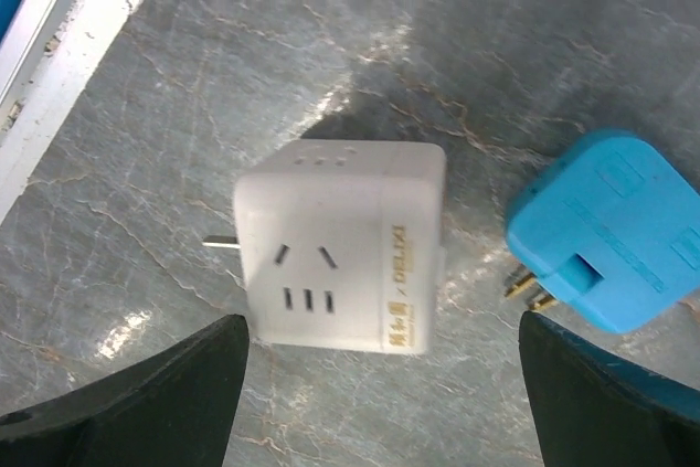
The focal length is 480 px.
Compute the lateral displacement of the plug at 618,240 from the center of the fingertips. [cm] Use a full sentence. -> Measured sideways from the fingers, the position of the plug at 618,240 is 8.1 cm right.
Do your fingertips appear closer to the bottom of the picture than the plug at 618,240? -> Yes.
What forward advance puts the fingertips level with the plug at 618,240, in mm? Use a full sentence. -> Depth-wise, along the approach, the plug at 618,240 lies in front of the fingers by 28 mm.
